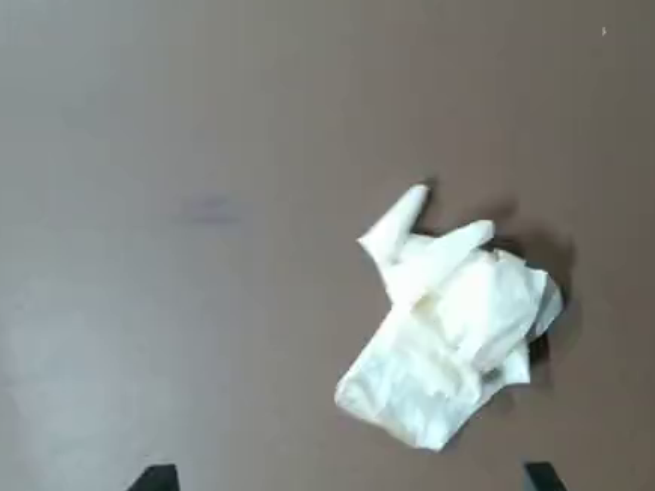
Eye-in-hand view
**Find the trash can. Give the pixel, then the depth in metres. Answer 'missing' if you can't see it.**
missing

